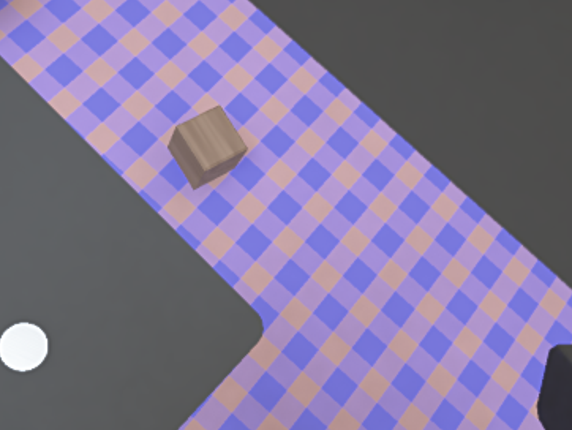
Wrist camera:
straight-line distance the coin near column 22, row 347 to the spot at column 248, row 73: 20.6 cm
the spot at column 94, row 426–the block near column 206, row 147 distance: 15.2 cm
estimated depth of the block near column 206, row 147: 38.6 cm
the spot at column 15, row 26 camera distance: 40.8 cm
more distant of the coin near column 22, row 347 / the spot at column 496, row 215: The spot at column 496, row 215
